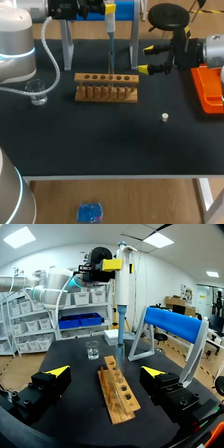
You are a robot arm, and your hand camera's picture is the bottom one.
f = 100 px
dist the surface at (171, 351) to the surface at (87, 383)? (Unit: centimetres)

213

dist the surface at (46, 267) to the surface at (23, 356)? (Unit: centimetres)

221

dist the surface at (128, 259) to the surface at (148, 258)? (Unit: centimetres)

329

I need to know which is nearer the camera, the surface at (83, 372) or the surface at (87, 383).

surface at (87, 383)

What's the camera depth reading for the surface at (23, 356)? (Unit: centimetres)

160

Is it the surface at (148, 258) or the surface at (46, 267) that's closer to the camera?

surface at (46, 267)

